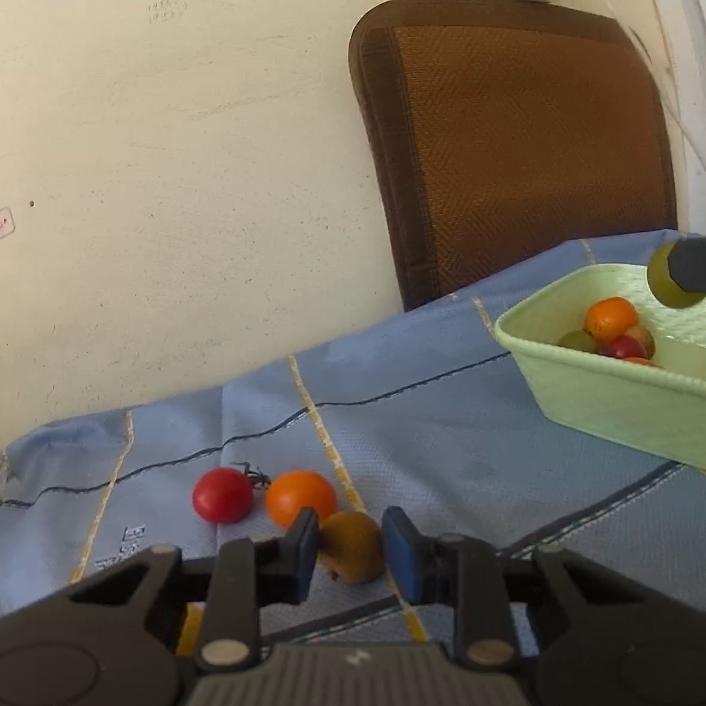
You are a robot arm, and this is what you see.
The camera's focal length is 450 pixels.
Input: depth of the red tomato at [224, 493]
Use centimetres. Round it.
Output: 22 centimetres
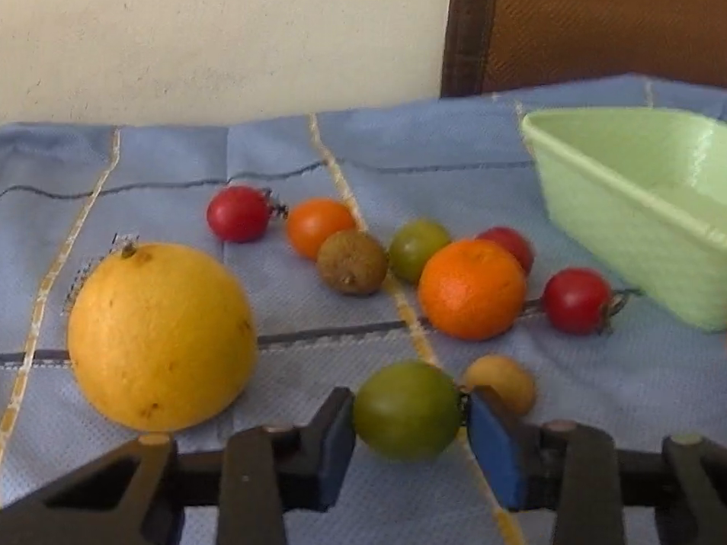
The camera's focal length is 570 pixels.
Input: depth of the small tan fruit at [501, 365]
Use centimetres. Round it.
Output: 19 centimetres
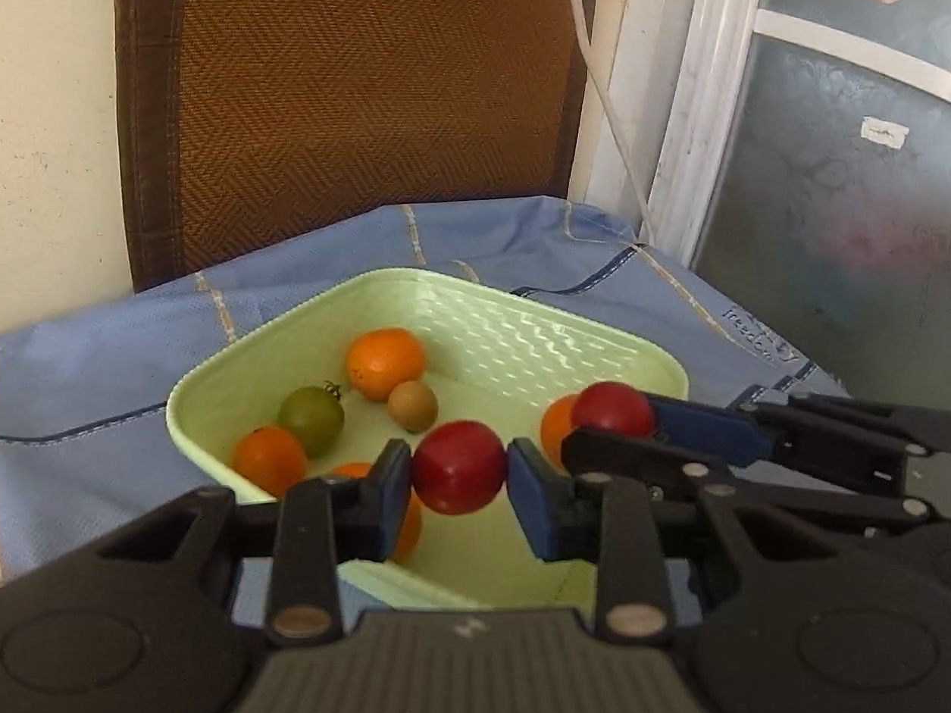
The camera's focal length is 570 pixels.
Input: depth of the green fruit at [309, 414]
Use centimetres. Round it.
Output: 23 centimetres
